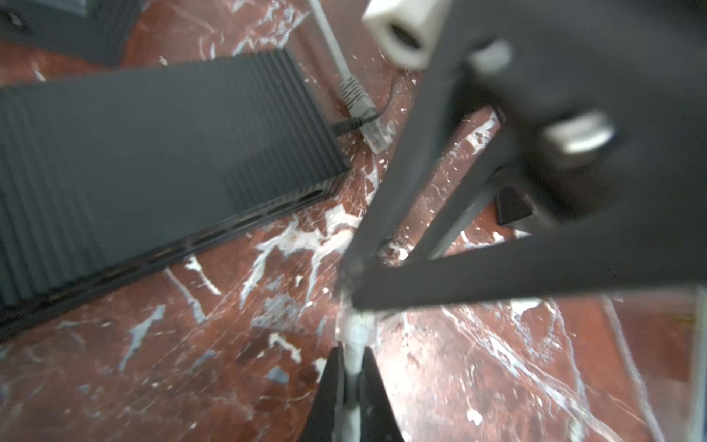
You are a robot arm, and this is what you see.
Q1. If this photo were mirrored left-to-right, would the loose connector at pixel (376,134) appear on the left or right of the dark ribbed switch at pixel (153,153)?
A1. Left

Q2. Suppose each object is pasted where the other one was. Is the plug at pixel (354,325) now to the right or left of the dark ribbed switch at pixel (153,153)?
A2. Left

